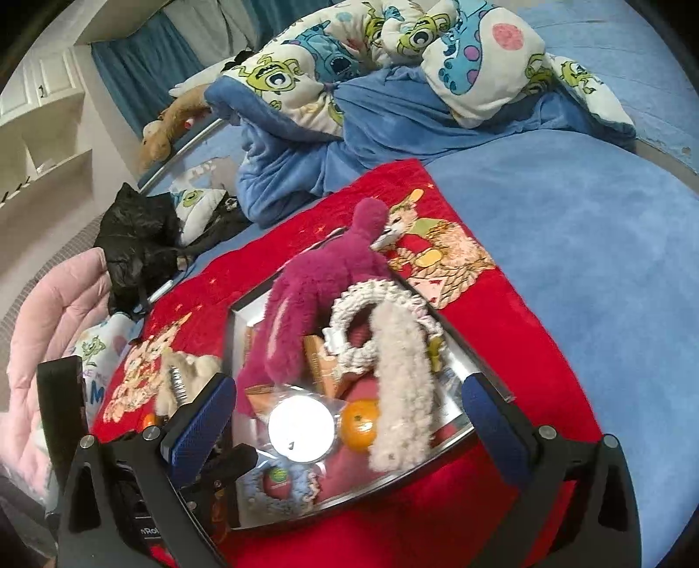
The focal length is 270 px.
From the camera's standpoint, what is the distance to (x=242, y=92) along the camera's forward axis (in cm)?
53.4

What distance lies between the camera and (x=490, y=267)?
24.0cm

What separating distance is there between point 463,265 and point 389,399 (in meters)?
0.175

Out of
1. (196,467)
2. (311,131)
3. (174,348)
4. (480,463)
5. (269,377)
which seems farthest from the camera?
(311,131)

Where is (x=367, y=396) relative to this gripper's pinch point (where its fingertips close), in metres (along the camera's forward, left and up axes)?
(0.075, -0.014, -0.044)

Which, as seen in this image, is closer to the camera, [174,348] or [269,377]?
[269,377]

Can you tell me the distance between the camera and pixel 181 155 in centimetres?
104.2

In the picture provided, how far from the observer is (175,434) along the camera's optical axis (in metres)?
0.065

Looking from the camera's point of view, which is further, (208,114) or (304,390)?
(208,114)

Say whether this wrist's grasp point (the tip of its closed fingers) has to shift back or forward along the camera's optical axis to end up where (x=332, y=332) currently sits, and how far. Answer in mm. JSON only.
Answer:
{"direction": "forward", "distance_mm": 83}

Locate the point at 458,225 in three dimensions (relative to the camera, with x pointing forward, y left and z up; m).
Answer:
(0.315, -0.139, 0.090)

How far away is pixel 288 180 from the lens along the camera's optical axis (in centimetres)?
71.1

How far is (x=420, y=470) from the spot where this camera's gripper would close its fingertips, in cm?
7.4

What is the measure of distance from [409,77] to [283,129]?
38.7 centimetres

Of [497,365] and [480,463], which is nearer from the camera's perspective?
[480,463]

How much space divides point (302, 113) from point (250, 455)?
750 mm

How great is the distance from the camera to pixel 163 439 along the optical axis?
0.062 metres

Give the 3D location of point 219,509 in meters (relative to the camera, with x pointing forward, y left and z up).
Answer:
(0.139, 0.098, -0.162)

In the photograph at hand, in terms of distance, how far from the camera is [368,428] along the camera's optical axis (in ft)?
0.513

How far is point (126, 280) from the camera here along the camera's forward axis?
0.818 meters

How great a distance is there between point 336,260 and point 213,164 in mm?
1267

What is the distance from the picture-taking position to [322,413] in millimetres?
187

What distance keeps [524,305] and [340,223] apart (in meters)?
0.362

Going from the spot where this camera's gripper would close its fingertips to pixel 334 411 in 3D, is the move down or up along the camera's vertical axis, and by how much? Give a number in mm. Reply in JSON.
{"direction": "down", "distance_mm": 49}

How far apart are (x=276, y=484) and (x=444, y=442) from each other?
142 millimetres

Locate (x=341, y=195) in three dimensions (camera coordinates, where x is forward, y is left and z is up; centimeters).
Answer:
(59.3, 1.6, 23.3)

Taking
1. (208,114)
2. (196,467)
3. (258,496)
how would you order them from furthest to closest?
(208,114) → (258,496) → (196,467)
